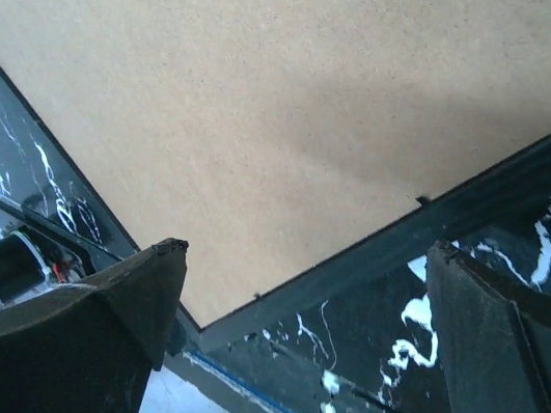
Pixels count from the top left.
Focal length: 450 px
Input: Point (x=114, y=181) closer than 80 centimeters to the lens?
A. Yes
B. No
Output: A.
